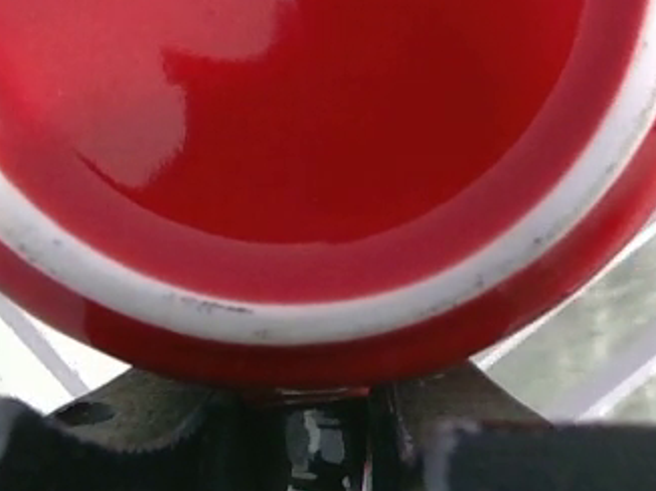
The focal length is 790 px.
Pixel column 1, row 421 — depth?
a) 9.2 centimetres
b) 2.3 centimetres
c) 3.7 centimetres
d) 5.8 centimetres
c) 3.7 centimetres
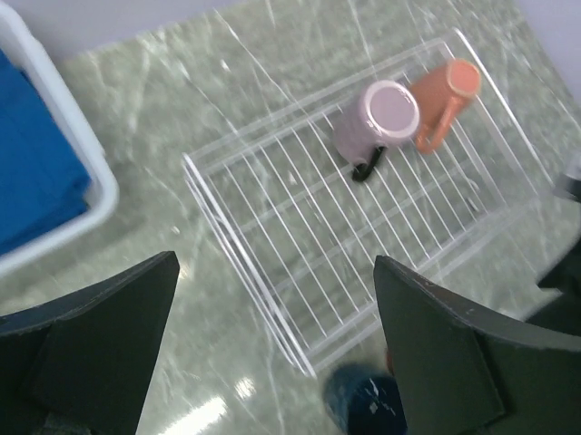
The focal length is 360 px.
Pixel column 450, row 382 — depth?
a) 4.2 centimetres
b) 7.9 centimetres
b) 7.9 centimetres
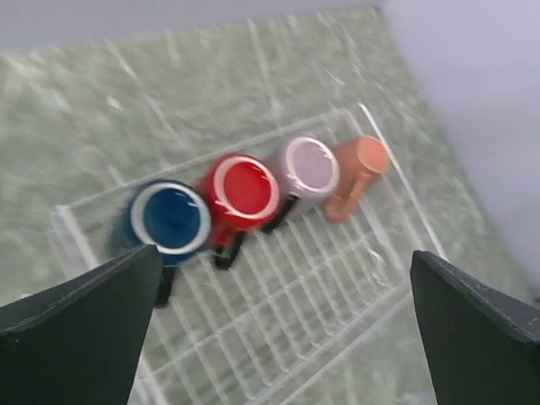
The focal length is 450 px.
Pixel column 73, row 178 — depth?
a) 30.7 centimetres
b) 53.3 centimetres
b) 53.3 centimetres
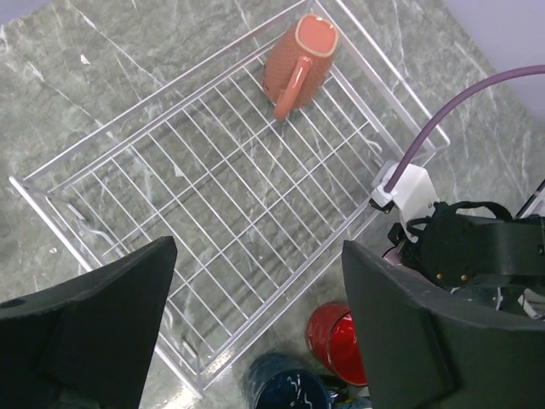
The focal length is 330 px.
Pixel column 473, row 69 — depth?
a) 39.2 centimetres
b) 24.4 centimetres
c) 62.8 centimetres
c) 62.8 centimetres
